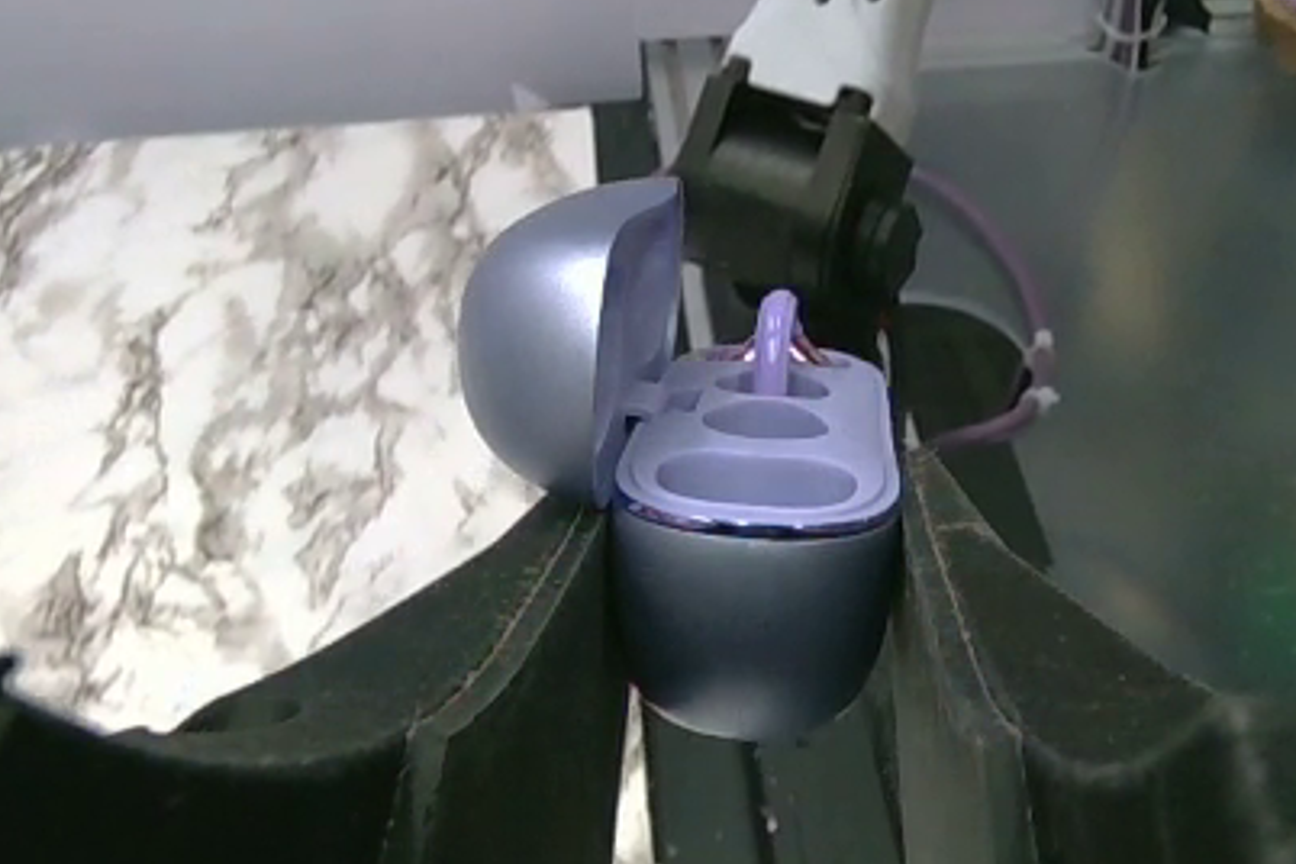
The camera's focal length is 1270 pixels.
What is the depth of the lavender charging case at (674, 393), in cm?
11.8
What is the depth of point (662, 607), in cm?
11.2
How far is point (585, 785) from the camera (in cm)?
11.2
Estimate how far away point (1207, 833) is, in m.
0.040
